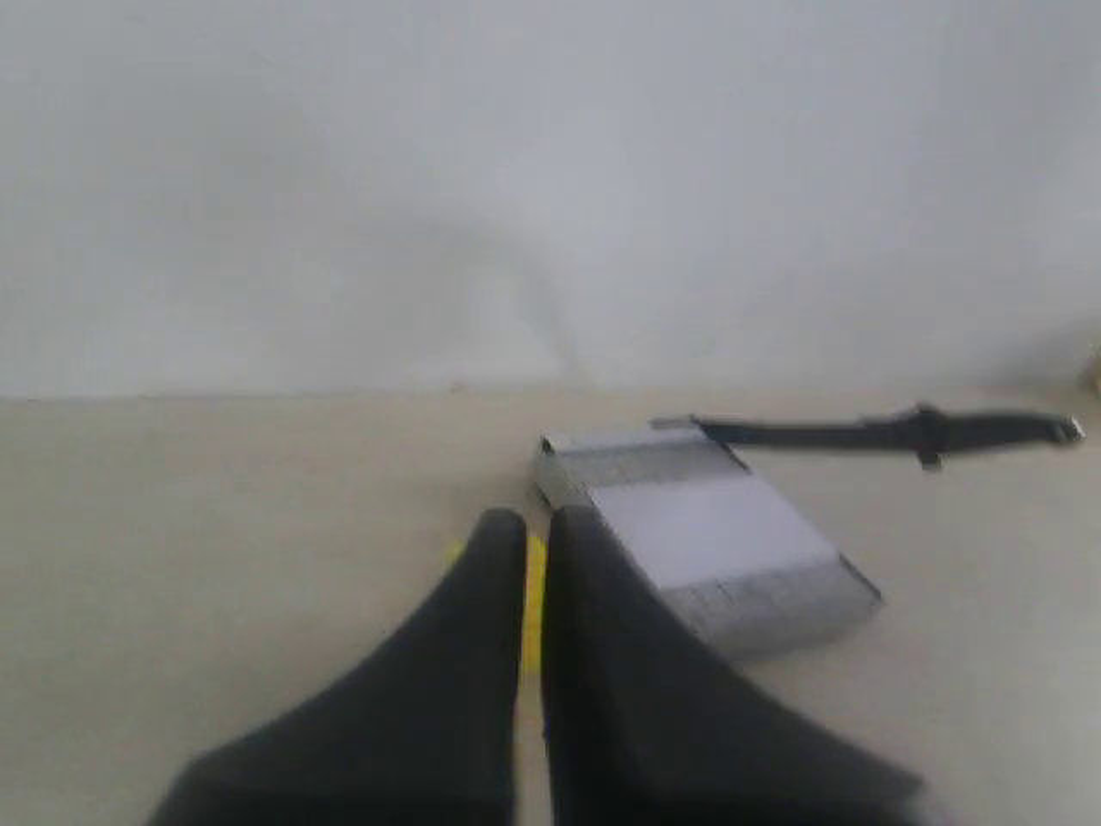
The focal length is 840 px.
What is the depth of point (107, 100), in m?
0.54
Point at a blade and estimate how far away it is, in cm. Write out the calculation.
Location: (861, 431)
Endpoints: (707, 437), (1082, 437)
Span in pixels = 1082 - 707 = 375 px
Physical span: about 27.7 cm
Distance from the camera = focal length * physical span / span in pixels = 840 * 27.7 / 375 = 62.0 cm
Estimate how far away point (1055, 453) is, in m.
0.94
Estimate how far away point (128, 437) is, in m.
0.63
